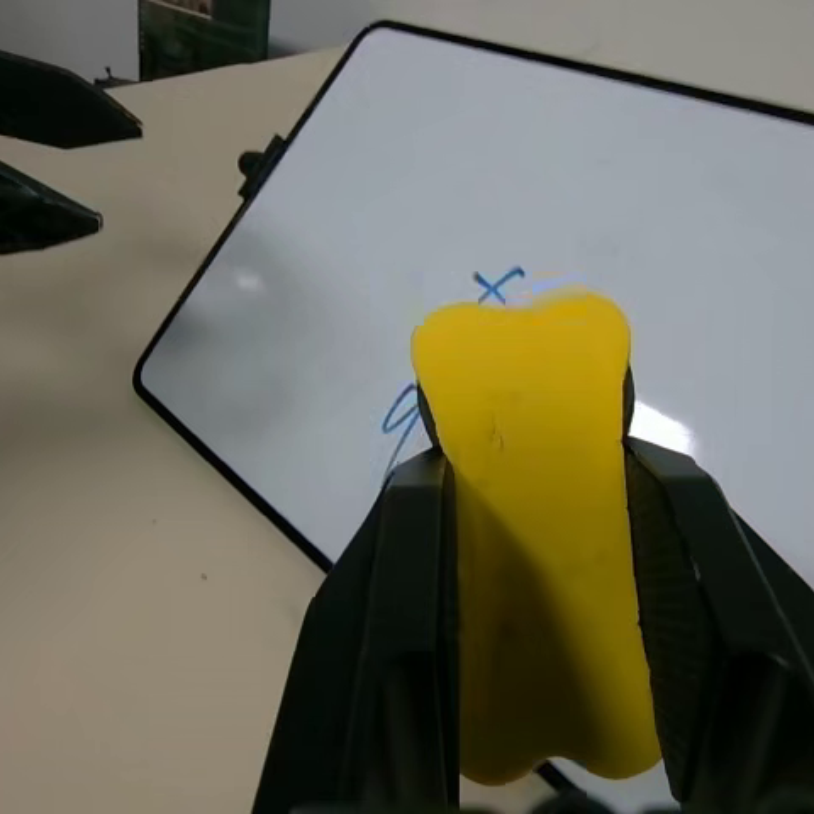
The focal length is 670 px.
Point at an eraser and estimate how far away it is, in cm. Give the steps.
Position in the image: (531, 492)
Endpoints: (518, 308), (551, 758)
Apparent span = √((551 − 518)² + (758 − 308)²) = 451 px
Real span ≈ 6.4 cm
Depth = focal length × real span ÷ apparent span = 670 × 6.4 ÷ 451 = 9.5 cm
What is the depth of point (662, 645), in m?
0.076
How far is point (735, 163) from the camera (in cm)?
20.4
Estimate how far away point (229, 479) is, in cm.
25.1
